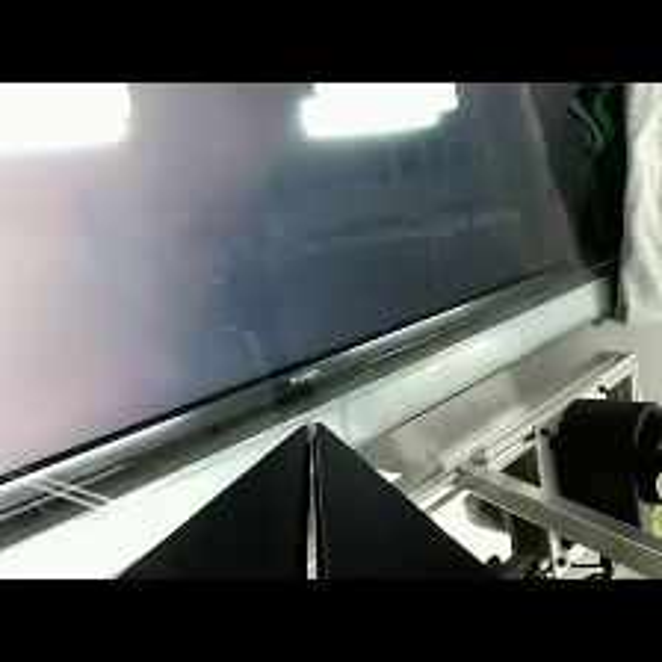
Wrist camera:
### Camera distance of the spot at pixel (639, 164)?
723 mm, roughly.

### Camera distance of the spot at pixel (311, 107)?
451 mm, roughly.

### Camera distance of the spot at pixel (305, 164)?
449 mm, roughly.

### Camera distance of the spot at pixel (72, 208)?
345 mm, roughly.

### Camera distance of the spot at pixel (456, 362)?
569 mm, roughly.

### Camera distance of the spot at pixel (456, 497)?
550 mm, roughly.

